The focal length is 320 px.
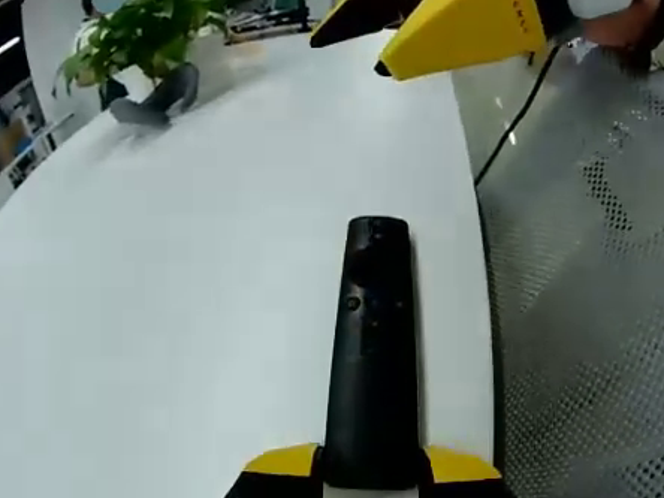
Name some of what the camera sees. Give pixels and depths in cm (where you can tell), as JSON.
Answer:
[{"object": "potted plant", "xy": [147, 30]}, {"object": "black cable", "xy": [492, 157]}, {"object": "white table", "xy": [165, 308], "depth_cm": 18.5}, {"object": "long black remote control", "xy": [370, 346], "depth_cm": 12.3}]

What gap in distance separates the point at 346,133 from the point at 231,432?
0.29 meters

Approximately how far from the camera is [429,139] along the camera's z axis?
0.987ft

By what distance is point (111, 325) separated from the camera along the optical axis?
18.1 centimetres

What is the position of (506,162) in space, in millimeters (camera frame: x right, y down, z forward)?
(133, -72, 214)

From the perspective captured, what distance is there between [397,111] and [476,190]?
0.18 meters

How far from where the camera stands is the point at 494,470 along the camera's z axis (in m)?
0.07

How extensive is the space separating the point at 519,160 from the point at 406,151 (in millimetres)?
112

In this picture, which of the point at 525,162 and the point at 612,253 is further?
the point at 525,162

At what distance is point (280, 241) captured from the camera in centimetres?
21.3

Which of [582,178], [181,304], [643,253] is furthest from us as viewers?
[181,304]

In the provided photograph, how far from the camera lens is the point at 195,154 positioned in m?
0.34

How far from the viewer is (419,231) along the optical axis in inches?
8.07

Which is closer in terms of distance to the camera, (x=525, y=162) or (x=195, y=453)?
(x=195, y=453)

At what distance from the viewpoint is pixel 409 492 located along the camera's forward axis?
0.10m

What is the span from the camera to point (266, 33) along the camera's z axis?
1.57 meters

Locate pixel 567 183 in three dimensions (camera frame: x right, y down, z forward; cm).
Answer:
(14.3, -4.6, 15.3)

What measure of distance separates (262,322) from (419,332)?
0.280 ft
